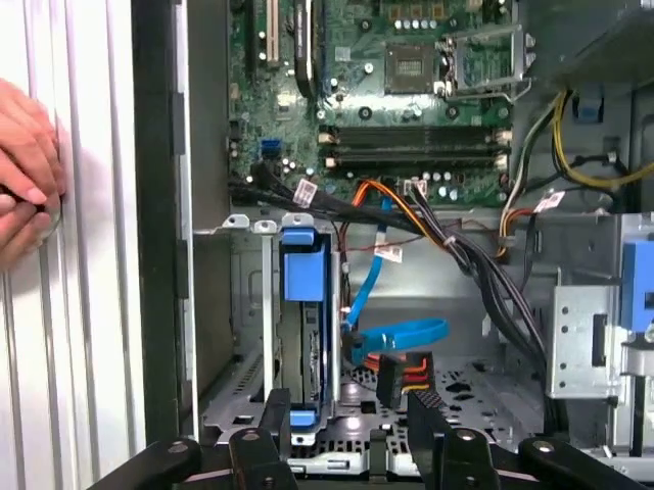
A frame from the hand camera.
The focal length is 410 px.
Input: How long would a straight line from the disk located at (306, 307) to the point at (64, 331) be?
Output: Close to 30.5 cm.
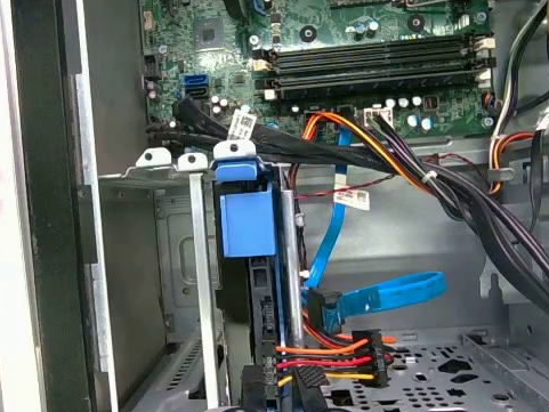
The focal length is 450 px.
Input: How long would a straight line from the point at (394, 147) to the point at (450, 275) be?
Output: Close to 12.4 cm.
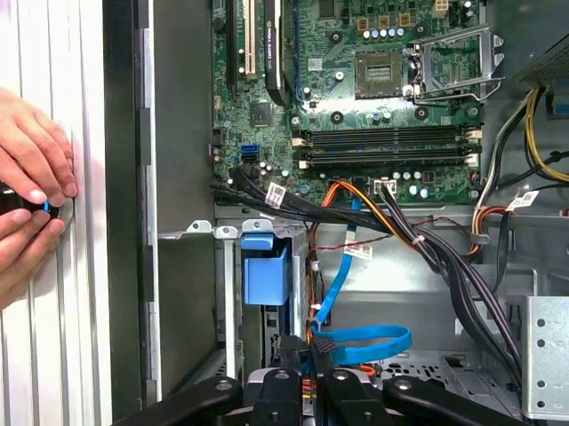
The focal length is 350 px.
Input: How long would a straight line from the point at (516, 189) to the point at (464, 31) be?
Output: Close to 14.4 cm.
